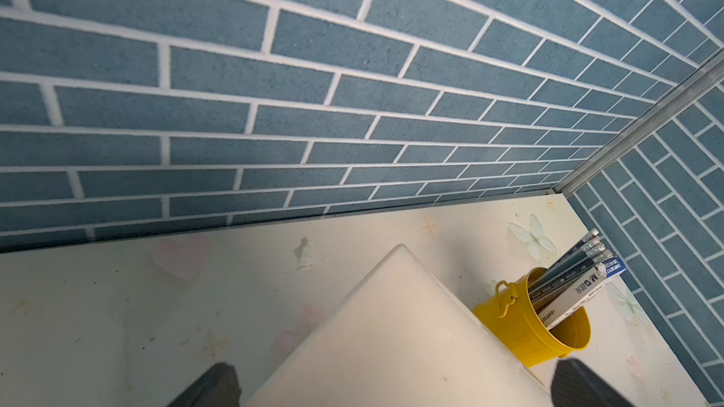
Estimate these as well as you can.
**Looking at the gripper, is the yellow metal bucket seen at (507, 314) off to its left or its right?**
right

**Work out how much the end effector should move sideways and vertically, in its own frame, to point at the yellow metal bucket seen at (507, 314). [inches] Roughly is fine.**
5 inches to the right / 9 inches down

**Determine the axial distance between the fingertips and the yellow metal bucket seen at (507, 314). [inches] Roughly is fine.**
9 inches

